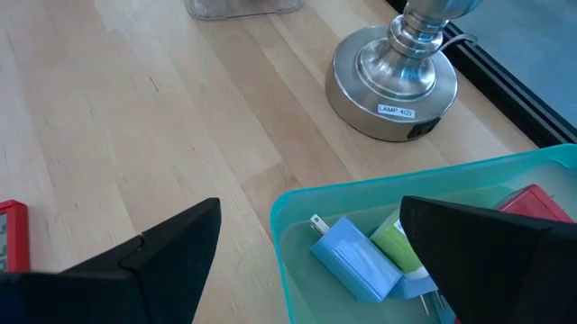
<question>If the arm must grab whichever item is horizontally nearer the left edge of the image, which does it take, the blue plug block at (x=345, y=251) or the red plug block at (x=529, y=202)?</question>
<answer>The blue plug block.</answer>
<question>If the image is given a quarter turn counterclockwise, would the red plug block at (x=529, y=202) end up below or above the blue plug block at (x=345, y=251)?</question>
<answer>Above.</answer>
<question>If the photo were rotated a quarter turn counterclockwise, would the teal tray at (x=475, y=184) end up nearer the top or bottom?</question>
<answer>Top.</answer>
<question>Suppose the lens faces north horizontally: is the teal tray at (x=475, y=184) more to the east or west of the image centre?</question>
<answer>East.</answer>
